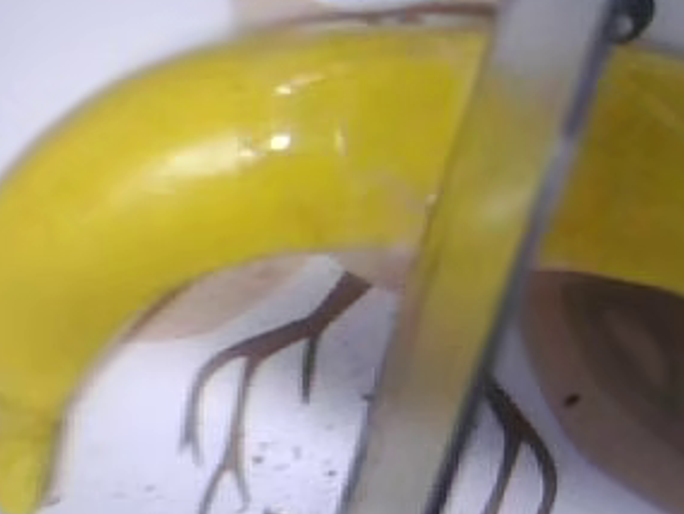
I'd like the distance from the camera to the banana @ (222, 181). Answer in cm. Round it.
around 19 cm
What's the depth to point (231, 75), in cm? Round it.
around 18 cm
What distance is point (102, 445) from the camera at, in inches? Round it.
around 9 in
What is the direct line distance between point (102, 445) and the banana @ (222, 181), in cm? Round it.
around 7 cm
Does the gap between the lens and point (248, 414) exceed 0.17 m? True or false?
true
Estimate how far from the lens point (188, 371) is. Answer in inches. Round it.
around 9 in
